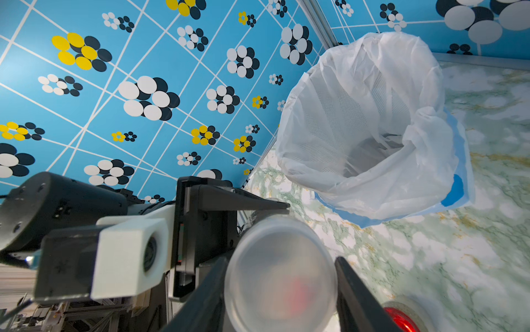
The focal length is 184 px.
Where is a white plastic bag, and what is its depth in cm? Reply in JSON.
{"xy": [358, 115], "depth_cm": 41.4}
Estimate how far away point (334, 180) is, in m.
0.240
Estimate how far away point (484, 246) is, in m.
0.313
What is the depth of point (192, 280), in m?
0.163
